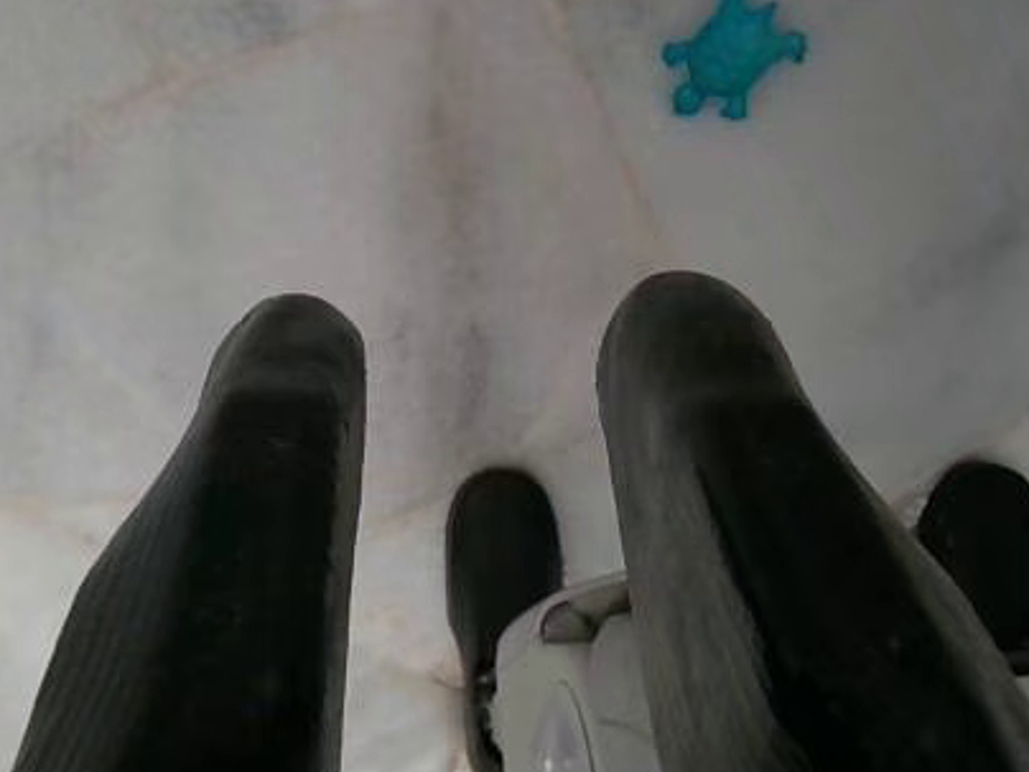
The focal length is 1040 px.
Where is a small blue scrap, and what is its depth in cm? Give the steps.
Position in the image: (737, 44)
Opposite edges: (676, 106), (775, 7)
Size in pixels = sqrt((775 - 676)^2 + (106 - 7)^2) = 140 px
Physical size: about 8.7 cm
Distance = focal length * physical size / size in pixels = 1040 * 8.7 / 140 = 64.6 cm
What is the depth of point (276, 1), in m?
0.665
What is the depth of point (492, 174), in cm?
65.7
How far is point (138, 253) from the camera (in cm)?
65.5
